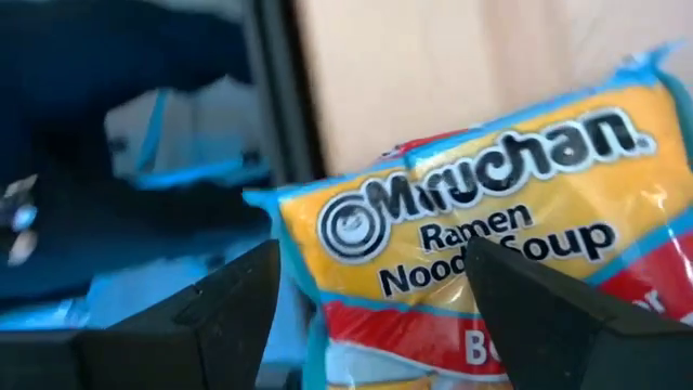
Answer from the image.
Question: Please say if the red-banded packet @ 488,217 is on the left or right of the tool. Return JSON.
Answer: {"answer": "right"}

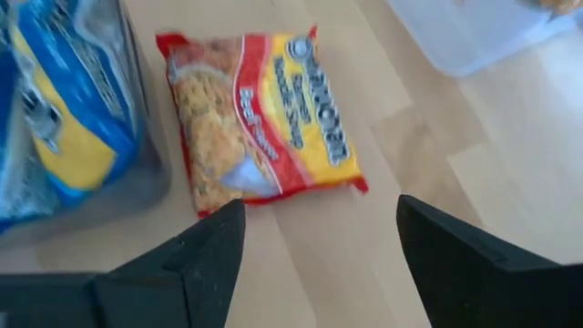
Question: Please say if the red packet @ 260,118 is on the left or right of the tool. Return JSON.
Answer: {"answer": "left"}

